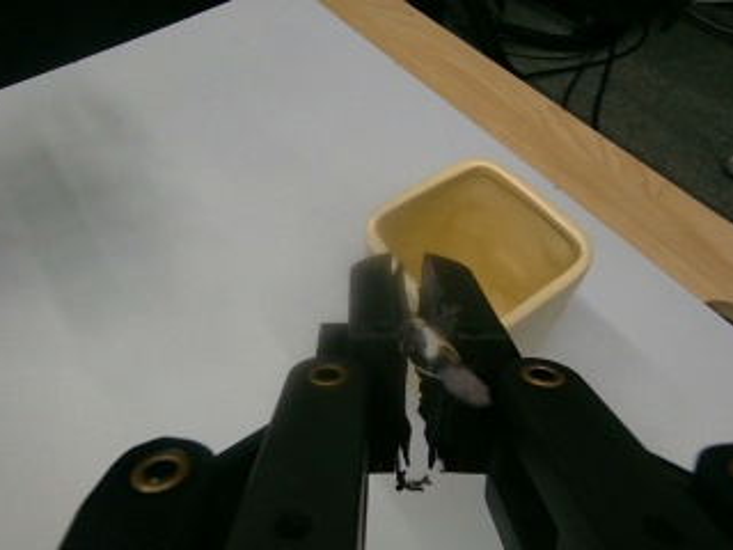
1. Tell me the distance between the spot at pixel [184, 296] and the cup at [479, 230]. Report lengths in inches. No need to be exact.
about 8 inches
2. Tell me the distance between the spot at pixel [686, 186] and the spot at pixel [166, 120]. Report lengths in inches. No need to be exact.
about 50 inches
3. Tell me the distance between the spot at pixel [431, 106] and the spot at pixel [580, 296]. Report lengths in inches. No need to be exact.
about 8 inches
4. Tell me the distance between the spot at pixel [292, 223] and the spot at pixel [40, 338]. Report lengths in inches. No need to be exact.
about 7 inches
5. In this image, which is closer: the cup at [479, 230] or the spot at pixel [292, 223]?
the cup at [479, 230]
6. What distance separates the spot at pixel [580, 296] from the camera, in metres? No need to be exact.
about 0.33 metres
